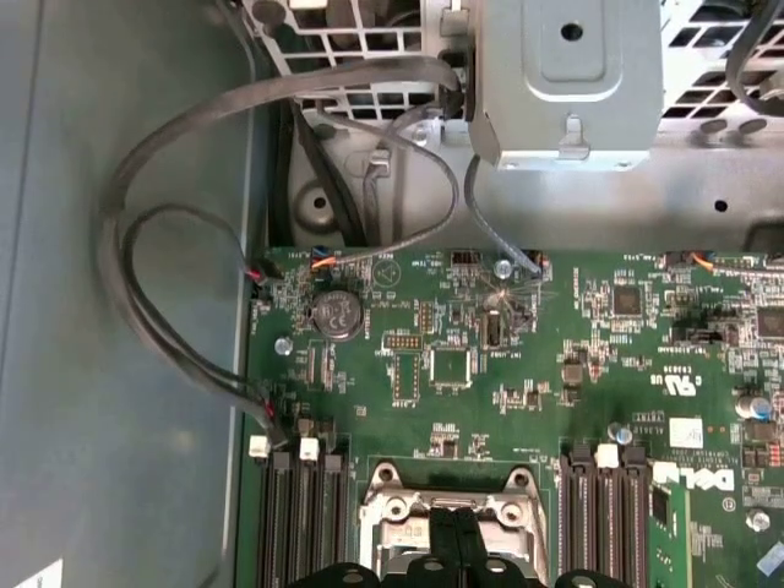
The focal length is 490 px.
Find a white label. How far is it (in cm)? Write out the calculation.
Location: (684, 429)
Edge pixels: (669, 433), (702, 433)
Size in the image = 702 - 669 = 33 px
Actual size ≈ 1.3 cm
Distance = focal length · actual size / size in the image = 490 · 1.3 / 33 = 19.3 cm
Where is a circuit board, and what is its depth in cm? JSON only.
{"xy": [434, 366], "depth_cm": 20.8}
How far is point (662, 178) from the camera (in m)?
0.22
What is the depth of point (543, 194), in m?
0.23
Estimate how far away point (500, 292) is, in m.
0.19
